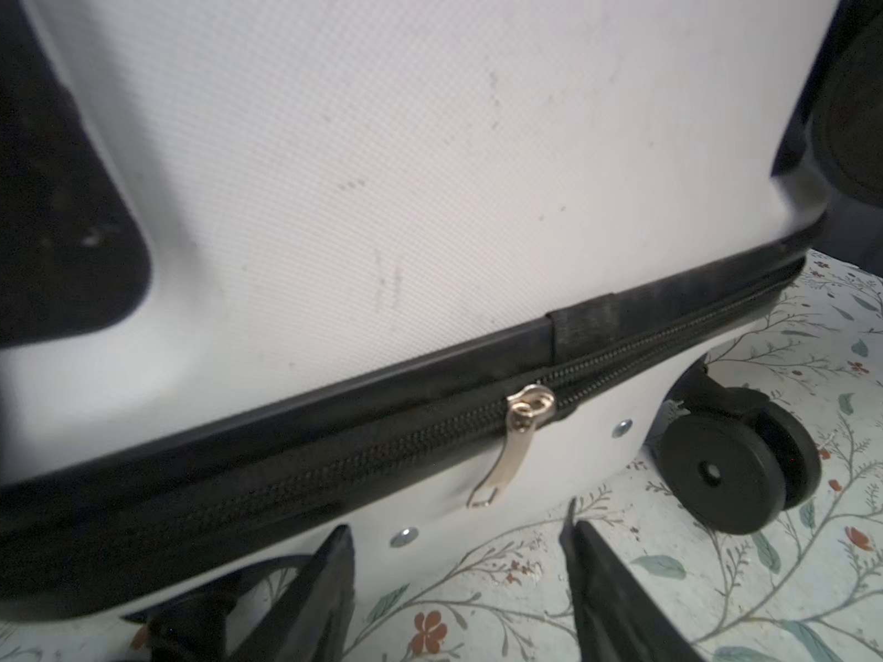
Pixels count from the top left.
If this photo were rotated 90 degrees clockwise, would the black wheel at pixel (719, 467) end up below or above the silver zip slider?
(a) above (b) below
b
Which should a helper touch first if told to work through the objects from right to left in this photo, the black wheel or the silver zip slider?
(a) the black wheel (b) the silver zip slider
a
